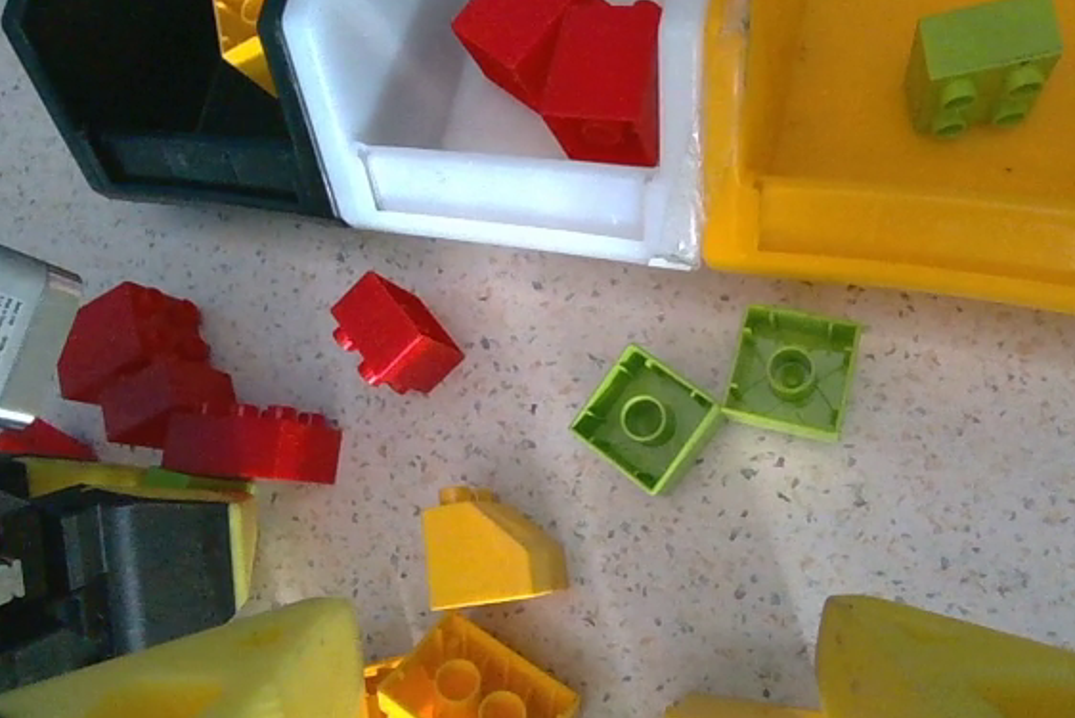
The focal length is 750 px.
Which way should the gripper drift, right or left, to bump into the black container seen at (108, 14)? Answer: left
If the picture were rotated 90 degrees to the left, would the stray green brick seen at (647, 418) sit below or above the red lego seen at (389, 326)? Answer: above
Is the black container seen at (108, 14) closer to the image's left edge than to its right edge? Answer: yes
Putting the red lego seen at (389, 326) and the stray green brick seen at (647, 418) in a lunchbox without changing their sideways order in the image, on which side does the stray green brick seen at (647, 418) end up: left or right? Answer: right
